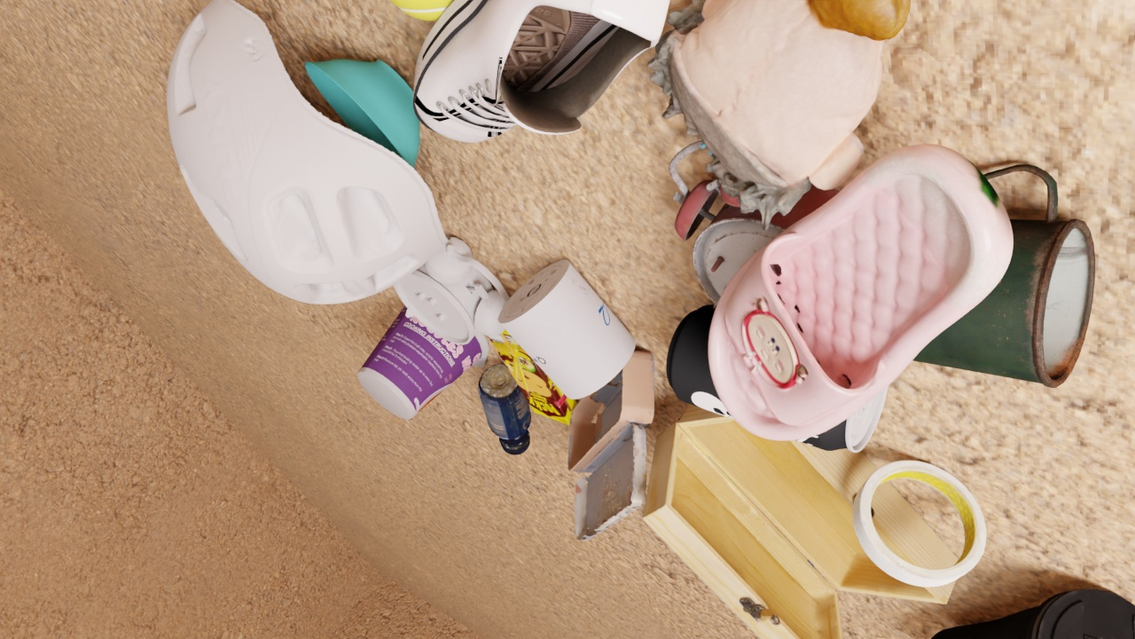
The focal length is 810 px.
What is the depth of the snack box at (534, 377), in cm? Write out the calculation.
Opposite edges: (490, 340), (570, 418)
Actual size across the line of sight ≈ 12.5 cm
Size in the image = √((570 − 490)² + (418 − 340)²) = 112 px
Distance = focal length × actual size ÷ size in the image = 810 × 12.5 ÷ 112 = 90.4 cm
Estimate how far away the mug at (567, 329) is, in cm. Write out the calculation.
Opposite edges: (526, 282), (611, 380)
Actual size across the line of sight ≈ 12.1 cm
Size in the image = √((611 − 526)² + (380 − 282)²) = 130 px
Distance = focal length × actual size ÷ size in the image = 810 × 12.1 ÷ 130 = 75.4 cm
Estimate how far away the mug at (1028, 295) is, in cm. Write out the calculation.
Opposite edges: (1044, 170), (967, 370)
Actual size across the line of sight ≈ 11.4 cm
Size in the image = √((1044 − 967)² + (370 − 170)²) = 214 px
Distance = focal length × actual size ÷ size in the image = 810 × 11.4 ÷ 214 = 43.1 cm
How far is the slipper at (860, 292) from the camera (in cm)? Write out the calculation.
Opposite edges: (720, 403), (987, 181)
Actual size across the line of sight ≈ 18.5 cm
Size in the image = √((987 − 720)² + (403 − 181)²) = 347 px
Distance = focal length × actual size ÷ size in the image = 810 × 18.5 ÷ 347 = 43.2 cm
